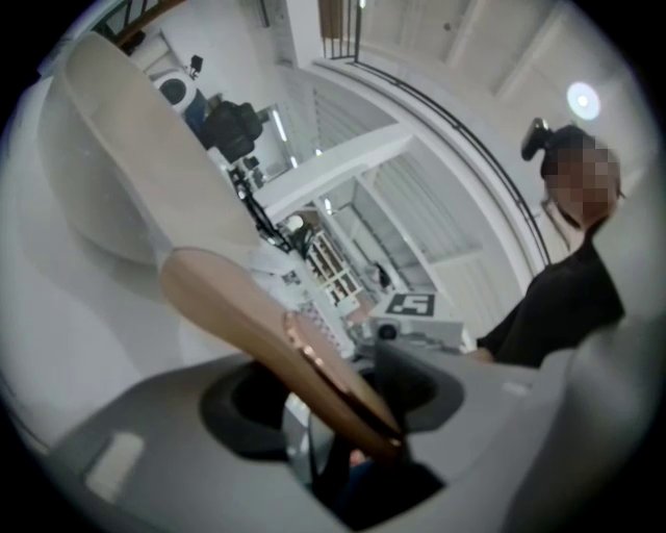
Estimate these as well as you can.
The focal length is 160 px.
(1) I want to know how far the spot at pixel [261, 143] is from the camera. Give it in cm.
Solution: ~423.7 centimetres
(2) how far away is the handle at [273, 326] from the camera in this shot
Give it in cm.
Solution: ~6.6 centimetres
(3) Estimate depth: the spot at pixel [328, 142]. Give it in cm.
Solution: ~302.3 centimetres
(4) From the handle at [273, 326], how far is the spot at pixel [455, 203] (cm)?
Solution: ~189.0 centimetres
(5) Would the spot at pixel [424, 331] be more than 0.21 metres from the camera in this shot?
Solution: no
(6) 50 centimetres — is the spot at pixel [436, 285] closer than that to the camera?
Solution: no
